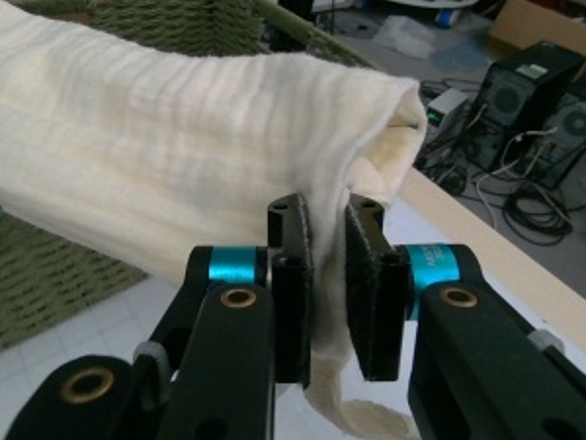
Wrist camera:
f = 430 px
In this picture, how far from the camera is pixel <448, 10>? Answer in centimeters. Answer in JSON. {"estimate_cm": 254.6}
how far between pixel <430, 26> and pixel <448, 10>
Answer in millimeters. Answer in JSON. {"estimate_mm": 129}
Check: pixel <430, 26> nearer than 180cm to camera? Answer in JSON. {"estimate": false}
